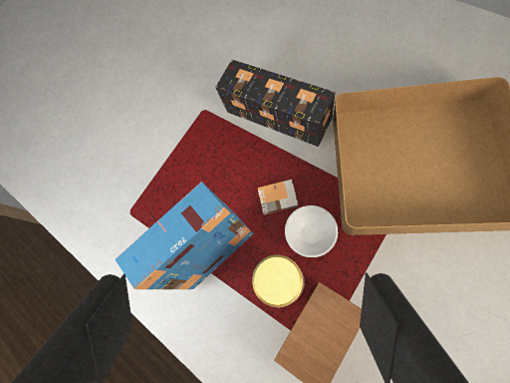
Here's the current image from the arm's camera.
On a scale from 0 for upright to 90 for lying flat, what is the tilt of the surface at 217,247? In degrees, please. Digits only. 0
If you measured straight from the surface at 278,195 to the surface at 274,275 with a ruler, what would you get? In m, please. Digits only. 0.18
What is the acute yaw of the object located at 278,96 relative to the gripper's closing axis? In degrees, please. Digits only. 28
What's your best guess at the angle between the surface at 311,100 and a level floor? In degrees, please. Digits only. 0
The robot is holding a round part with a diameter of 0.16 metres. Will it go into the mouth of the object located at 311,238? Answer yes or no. No
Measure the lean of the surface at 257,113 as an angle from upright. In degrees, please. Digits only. 0
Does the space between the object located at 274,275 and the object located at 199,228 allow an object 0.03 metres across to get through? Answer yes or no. Yes
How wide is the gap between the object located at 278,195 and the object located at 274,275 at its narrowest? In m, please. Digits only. 0.09
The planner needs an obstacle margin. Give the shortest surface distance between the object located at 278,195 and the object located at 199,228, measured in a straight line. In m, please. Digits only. 0.04
